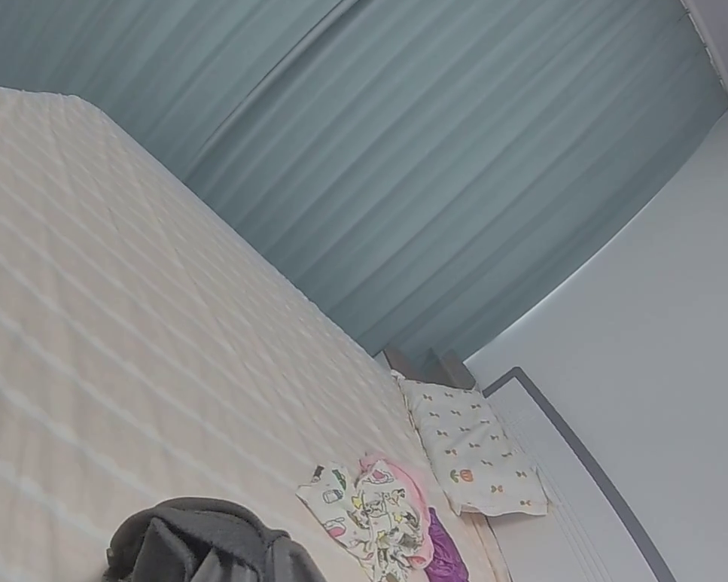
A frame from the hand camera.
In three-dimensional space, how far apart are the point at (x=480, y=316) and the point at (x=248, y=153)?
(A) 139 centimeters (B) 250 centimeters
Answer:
(A)
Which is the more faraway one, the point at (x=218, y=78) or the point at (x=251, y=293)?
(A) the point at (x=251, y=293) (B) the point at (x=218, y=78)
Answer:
(B)
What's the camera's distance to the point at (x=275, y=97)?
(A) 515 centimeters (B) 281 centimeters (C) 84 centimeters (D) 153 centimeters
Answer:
(D)
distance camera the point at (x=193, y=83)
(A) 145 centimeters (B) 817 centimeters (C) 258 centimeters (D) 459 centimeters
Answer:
(A)
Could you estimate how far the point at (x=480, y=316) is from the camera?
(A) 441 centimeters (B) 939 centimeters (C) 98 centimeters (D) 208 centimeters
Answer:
(D)
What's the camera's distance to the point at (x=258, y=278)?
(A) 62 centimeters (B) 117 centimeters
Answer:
(B)
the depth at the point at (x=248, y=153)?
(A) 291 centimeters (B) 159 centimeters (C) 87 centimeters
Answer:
(B)
